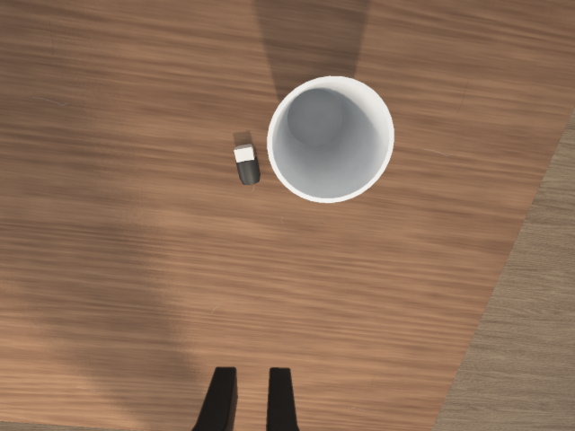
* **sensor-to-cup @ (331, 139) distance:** 32.8 cm
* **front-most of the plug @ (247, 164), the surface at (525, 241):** the plug @ (247, 164)
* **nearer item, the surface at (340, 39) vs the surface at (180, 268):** the surface at (340, 39)
